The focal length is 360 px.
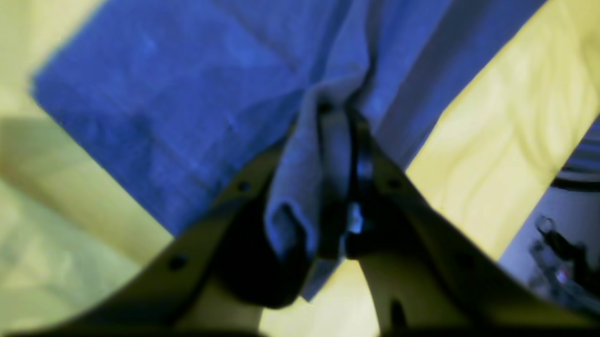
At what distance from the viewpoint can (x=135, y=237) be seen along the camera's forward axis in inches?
6.66

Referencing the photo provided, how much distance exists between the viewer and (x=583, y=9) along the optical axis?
25.6 cm

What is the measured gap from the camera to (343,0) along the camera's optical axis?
0.159m

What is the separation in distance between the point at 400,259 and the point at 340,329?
161 millimetres

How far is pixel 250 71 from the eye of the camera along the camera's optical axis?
154 mm

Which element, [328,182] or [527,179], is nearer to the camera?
[328,182]

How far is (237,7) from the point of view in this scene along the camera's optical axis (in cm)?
15.9

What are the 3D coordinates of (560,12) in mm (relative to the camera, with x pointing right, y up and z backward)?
(190, 114, -244)

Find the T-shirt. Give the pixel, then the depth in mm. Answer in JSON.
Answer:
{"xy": [208, 59], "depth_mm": 160}

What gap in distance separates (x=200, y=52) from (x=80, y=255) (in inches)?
4.06

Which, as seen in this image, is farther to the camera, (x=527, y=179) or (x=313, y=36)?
(x=527, y=179)

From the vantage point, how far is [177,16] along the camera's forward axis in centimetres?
15.5

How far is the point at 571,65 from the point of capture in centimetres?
26.2

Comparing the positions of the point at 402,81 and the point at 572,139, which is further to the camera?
the point at 572,139

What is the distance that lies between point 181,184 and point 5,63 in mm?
80

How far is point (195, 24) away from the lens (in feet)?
0.514

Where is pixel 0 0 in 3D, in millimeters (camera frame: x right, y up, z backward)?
(-112, 63, -137)

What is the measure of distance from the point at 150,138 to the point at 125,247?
0.168ft
